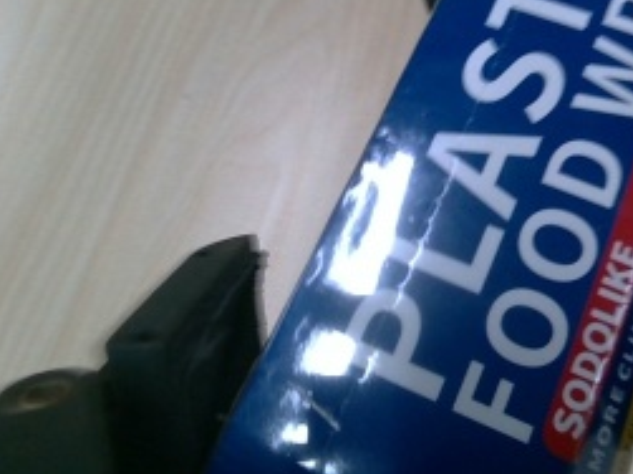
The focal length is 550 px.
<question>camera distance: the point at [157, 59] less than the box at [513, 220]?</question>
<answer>no</answer>
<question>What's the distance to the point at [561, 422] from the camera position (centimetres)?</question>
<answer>6.5 centimetres</answer>
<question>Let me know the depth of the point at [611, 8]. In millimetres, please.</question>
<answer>76 millimetres</answer>
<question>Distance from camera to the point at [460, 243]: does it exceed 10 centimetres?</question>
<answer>no</answer>
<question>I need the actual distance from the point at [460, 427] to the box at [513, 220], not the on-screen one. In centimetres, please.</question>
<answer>2.8 centimetres</answer>
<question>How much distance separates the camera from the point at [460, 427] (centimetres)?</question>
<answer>6.7 centimetres</answer>
